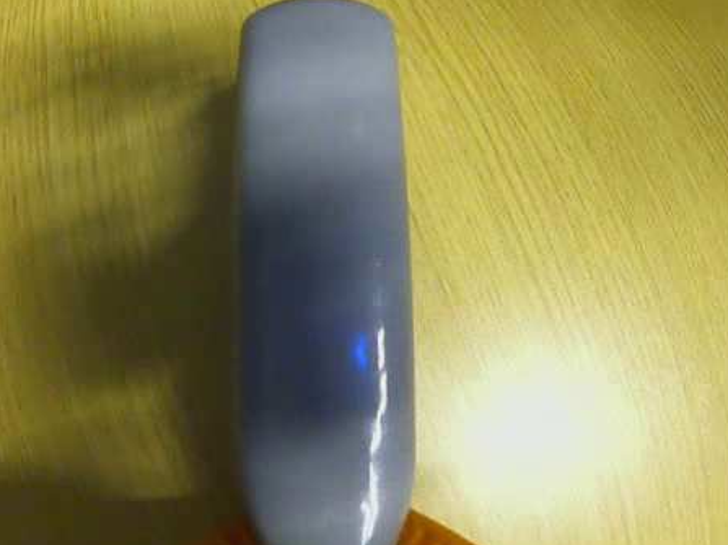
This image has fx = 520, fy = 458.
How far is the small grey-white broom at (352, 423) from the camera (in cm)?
11.7
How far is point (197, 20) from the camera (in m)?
0.172
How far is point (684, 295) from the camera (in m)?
0.165
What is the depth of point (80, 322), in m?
0.152
